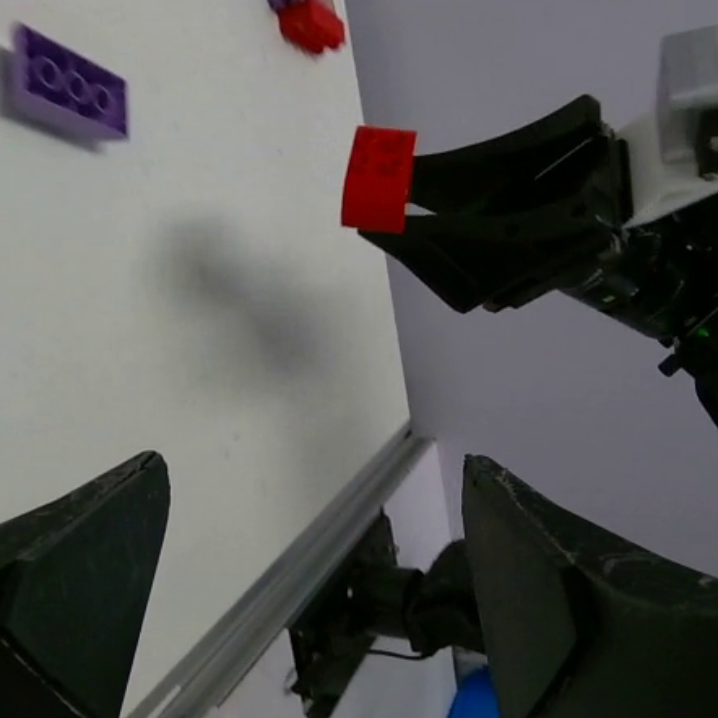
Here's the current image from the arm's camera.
Q: Switching this landscape shot to portrait by rotating it 90 degrees to the left, is the red arched lego seen at (377, 179) above or below the purple lego seen at (60, 90)?
A: above
Q: Reading the objects left to right like words in a sentence, does the purple lego seen at (60, 90) come before or after the red arched lego seen at (377, 179)?
A: before
